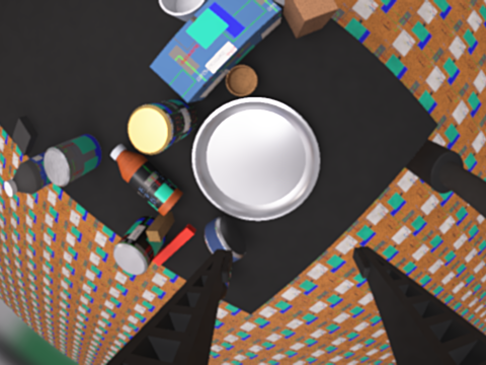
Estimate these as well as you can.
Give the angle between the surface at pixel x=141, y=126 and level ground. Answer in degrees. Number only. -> 0
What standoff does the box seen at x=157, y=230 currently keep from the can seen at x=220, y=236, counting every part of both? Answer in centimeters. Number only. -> 8
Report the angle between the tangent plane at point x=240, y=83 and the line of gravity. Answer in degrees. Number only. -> 90
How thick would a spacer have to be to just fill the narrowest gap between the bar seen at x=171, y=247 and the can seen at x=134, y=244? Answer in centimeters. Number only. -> 1
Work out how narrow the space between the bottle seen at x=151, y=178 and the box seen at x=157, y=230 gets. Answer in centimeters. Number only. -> 1
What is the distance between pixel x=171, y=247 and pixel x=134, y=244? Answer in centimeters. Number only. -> 11
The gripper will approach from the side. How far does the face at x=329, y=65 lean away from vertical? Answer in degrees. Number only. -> 90
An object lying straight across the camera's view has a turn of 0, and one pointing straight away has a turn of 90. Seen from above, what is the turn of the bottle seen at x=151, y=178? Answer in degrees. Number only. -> 44
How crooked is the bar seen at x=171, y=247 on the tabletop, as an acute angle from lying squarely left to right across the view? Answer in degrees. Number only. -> 46
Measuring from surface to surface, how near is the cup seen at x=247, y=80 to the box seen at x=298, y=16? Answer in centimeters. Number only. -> 9
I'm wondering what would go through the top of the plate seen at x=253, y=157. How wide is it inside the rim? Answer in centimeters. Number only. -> 20
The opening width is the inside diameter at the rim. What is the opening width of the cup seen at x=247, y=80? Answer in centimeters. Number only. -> 4
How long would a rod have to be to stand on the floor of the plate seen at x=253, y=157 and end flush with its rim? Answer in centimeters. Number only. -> 2
